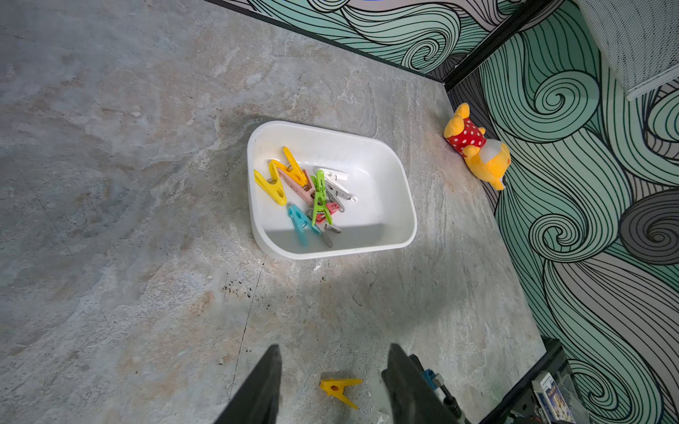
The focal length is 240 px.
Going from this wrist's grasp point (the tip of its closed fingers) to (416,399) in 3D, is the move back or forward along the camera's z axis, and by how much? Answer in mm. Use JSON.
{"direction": "back", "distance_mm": 30}

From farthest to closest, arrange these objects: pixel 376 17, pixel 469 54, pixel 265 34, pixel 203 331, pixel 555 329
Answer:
pixel 469 54 → pixel 555 329 → pixel 376 17 → pixel 265 34 → pixel 203 331

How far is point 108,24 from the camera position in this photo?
299 mm

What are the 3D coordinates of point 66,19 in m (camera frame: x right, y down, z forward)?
(-0.313, -0.217, 0.278)

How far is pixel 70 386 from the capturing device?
0.20 metres

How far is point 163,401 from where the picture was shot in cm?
21.9

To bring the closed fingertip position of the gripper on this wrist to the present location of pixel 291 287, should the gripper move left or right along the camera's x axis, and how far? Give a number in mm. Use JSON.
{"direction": "left", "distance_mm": 57}

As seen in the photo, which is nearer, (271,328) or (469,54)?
(271,328)

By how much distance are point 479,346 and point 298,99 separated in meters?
0.54

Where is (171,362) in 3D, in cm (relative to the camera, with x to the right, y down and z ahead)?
(-15.8, 13.2, 23.0)

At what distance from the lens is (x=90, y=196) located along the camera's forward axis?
238 mm

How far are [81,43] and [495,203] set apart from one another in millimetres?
880

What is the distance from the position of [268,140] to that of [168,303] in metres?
0.20

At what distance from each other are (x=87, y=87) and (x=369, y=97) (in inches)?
17.61

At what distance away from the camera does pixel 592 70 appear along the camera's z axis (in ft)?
1.70

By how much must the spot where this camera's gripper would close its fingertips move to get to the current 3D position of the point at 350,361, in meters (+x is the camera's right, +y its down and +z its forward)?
(0.021, 0.131, 0.221)

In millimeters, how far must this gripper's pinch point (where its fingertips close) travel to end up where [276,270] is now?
225

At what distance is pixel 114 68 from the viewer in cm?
28.7

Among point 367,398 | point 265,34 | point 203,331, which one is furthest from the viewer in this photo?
point 265,34

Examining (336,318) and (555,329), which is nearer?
(336,318)

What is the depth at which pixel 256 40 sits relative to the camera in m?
0.41

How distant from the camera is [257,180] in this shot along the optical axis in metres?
0.32

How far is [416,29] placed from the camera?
0.59 meters

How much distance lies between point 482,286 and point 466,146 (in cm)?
31.0

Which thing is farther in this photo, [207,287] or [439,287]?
[439,287]

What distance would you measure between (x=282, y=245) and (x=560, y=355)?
2.368 ft

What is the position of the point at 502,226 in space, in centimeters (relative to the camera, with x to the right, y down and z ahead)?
(48.1, 2.7, 68.3)
